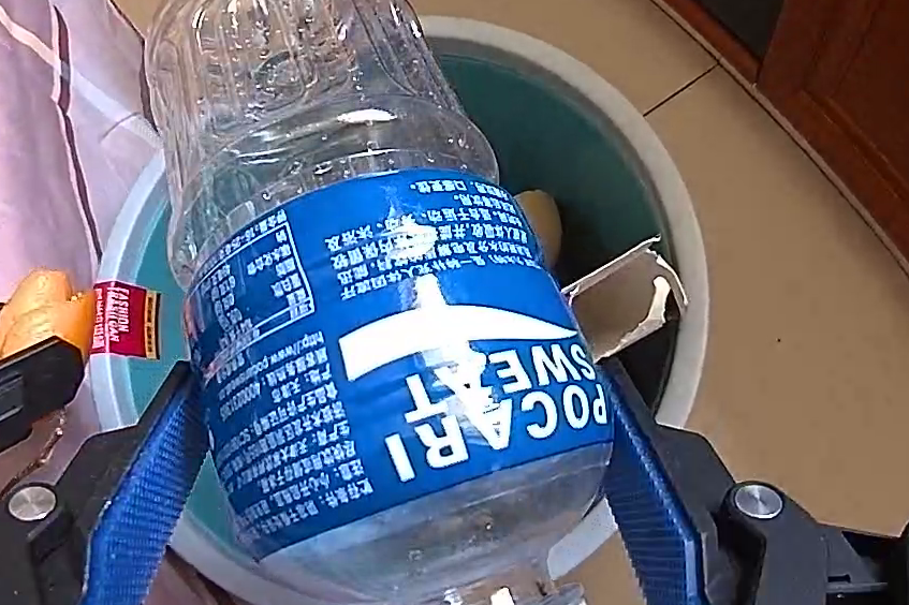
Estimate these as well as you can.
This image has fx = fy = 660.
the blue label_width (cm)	5.5
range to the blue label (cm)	8.0
